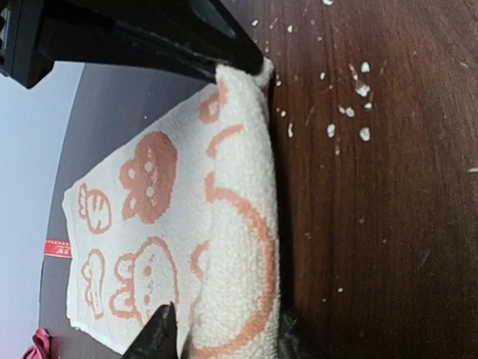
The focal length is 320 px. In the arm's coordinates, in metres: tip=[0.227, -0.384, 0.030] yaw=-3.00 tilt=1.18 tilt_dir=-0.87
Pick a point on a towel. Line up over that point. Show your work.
Towel: at (171, 220)
Spot straight below the gripper: (263, 318)
Offset right in the picture ~ -0.042 m
Offset up in the picture ~ 0.043 m
Picture right, in the arm's axes = (cos(yaw), sin(yaw)) = (cos(-3.00), sin(-3.00)) = (-0.990, -0.141)
Picture up, in the arm's axes = (-sin(yaw), cos(yaw)) = (0.141, -0.990)
Move = offset right * picture right + offset up * picture up = -0.042 * (-0.990, -0.141) + 0.043 * (0.141, -0.990) = (0.048, -0.037) m
Goal = tip + move = (0.227, -0.384) + (0.048, -0.037) = (0.275, -0.421) m
Distance to move = sqrt(0.048**2 + (-0.037)**2) = 0.061 m
Lined up already (within 0.02 m)? 0.061 >= 0.02, so no
